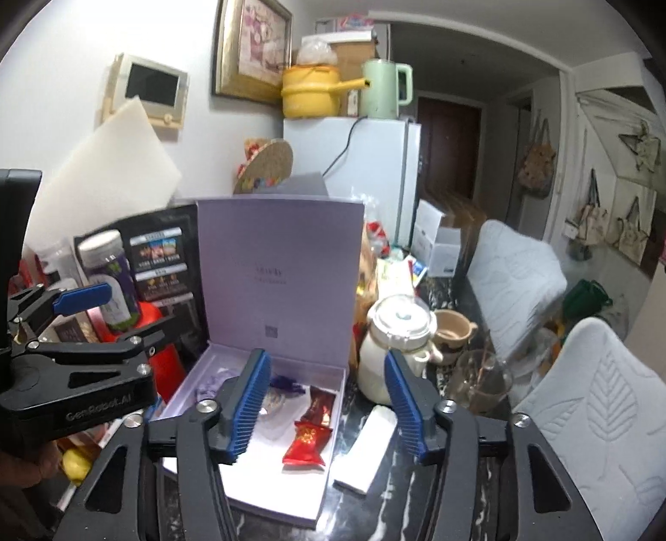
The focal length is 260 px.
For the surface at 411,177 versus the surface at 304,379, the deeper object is the surface at 411,177.
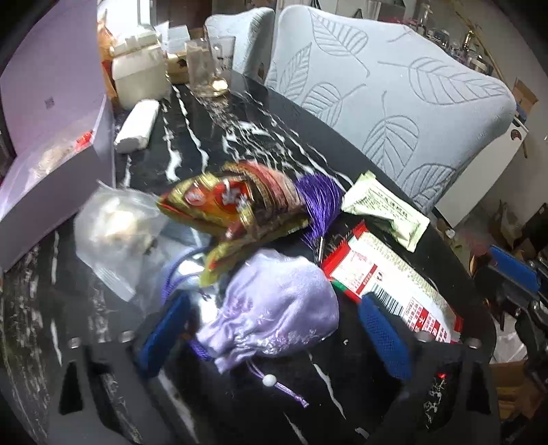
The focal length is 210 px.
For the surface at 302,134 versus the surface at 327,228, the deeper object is the surface at 302,134.
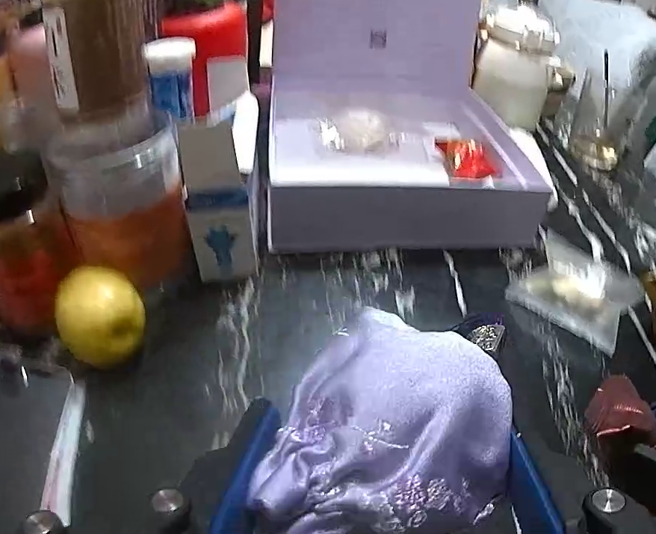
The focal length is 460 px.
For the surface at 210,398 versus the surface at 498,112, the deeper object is the surface at 498,112.
